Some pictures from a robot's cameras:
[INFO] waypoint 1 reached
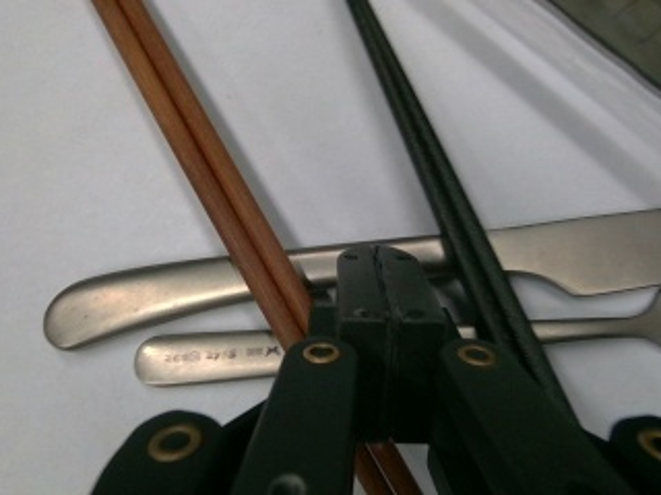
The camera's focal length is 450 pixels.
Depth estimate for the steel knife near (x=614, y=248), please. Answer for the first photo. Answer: 4.6 in
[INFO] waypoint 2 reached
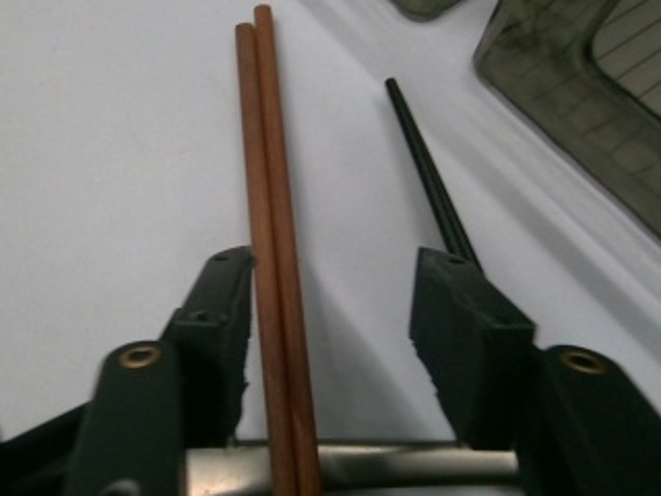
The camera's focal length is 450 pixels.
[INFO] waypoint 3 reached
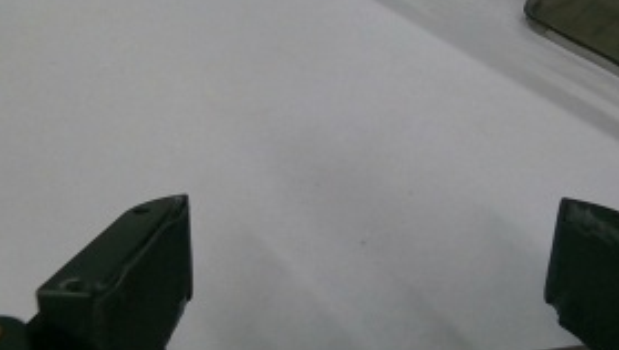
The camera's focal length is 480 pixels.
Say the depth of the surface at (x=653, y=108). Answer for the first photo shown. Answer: 5.2 in
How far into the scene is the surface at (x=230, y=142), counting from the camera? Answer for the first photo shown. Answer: 5.3 in
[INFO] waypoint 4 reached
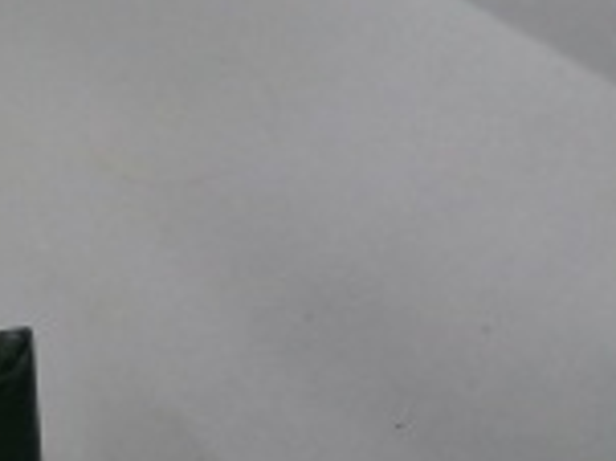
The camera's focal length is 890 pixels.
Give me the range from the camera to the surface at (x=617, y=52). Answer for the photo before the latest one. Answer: 6.7 in
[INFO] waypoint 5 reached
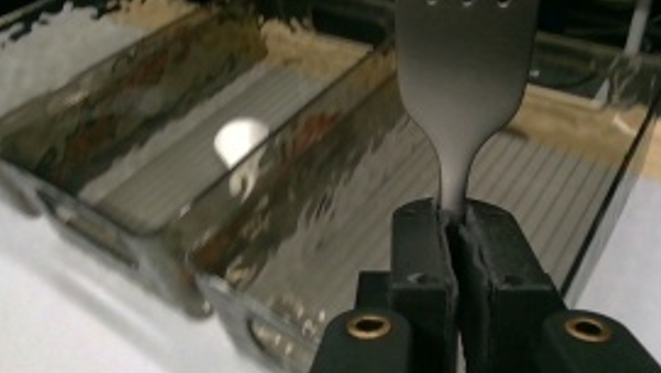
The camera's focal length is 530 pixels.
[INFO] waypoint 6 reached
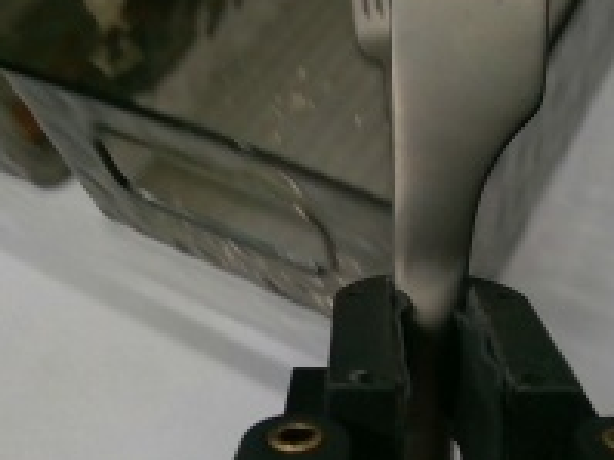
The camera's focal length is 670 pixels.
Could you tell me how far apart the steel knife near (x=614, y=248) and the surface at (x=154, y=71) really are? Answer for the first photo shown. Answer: 5.6 in
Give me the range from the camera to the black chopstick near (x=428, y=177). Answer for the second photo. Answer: 5.9 in
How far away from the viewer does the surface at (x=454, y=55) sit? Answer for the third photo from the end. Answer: 7.5 in
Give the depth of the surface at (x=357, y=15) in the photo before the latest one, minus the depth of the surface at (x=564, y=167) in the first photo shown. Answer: 12.2 in
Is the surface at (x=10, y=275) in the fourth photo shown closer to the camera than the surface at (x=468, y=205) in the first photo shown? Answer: no
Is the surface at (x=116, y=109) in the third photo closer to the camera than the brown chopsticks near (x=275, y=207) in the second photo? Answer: no
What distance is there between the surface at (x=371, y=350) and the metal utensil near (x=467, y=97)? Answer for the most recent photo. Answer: 1.4 in
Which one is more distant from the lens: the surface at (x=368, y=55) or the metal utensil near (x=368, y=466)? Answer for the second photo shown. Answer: the surface at (x=368, y=55)
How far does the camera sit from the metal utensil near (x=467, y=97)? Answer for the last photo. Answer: 3.5 in
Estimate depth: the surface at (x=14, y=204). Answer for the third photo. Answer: 6.0 in
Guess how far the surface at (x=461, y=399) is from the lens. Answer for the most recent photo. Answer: 3.5 in
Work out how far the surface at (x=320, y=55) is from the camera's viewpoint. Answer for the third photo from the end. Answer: 7.6 in
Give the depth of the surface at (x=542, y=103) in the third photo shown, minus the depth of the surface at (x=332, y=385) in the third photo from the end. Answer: 1.2 in
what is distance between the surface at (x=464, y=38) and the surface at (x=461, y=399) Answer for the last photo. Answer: 1.9 in
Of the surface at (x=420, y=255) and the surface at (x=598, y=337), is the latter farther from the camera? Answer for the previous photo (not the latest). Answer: no
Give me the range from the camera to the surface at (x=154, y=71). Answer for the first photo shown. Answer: 5.5 in
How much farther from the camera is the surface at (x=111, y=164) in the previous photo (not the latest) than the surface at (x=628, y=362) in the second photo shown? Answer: 11.0 in
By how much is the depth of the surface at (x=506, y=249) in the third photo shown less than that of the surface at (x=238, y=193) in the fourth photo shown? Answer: 1.3 in
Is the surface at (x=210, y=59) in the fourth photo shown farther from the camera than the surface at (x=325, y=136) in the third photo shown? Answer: yes
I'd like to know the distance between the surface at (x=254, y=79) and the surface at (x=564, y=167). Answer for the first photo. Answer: 3.8 in
